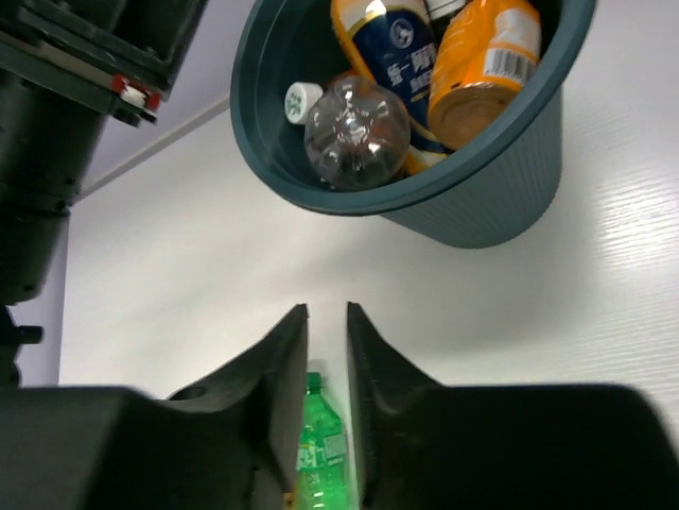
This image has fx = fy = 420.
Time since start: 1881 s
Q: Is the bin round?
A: Yes, the bin is round.
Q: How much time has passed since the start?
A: 1881 s have passed since the start.
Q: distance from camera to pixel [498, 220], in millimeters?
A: About 327 mm
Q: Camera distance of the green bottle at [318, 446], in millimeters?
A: About 425 mm
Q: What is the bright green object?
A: It is a plastic bottle.
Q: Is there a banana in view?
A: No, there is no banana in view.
